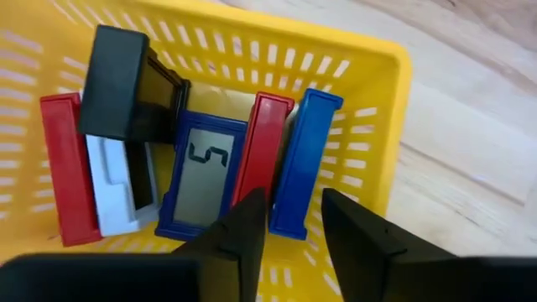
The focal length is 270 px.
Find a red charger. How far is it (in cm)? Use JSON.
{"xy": [60, 105], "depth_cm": 10.7}
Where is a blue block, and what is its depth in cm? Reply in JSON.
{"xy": [321, 103], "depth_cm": 10.8}
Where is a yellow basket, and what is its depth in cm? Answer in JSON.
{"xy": [241, 50], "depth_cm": 10.6}
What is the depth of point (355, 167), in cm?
10.4
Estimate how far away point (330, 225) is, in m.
0.09
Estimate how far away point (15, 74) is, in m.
0.10
